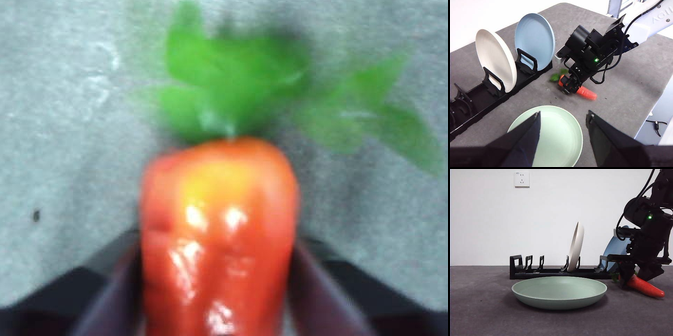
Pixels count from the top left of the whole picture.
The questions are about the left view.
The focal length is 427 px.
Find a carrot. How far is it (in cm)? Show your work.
Location: (219, 194)
Endpoints: (142, 255), (290, 255)
Span in pixels = 290 - 142 = 148 px
Real span ≈ 3.6 cm
Depth = focal length × real span / span in pixels = 427 × 3.6 / 148 = 10.4 cm
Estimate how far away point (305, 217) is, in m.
0.14
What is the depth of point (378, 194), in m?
0.14
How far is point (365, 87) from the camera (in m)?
0.14
